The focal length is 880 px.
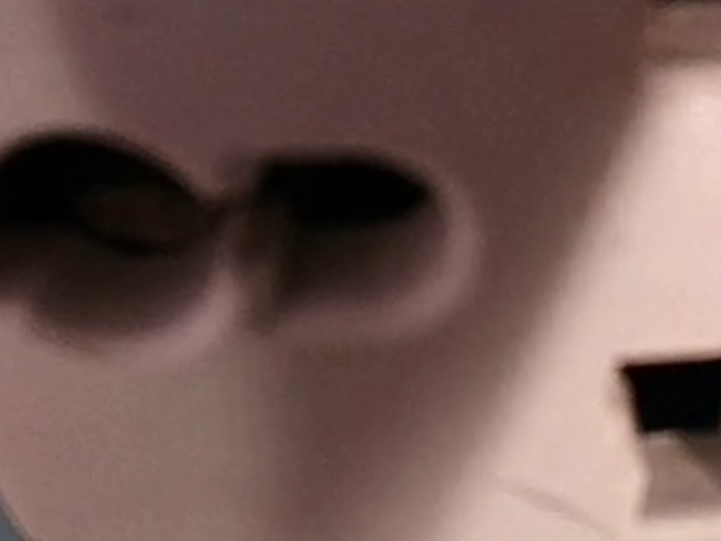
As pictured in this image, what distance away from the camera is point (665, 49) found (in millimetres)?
24

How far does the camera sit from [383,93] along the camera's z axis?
2.5cm

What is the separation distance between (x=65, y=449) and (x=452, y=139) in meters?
0.021

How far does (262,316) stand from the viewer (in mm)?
31

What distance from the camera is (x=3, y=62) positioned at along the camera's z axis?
25 mm

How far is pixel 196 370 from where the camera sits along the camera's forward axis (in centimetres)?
3.1

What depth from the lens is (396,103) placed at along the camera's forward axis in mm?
25

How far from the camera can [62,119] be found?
0.086 feet

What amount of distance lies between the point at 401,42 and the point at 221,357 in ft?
0.044

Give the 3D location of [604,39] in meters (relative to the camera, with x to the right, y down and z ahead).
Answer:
(0.007, -0.006, 0.024)

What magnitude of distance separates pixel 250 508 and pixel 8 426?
1.1 cm

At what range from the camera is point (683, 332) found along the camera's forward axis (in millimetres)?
29

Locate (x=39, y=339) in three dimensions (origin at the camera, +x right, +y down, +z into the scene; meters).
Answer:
(-0.012, 0.003, 0.031)

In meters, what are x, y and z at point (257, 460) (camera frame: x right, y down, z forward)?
(-0.004, 0.007, 0.034)

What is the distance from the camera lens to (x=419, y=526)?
0.037 m

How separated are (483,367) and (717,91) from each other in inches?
0.49
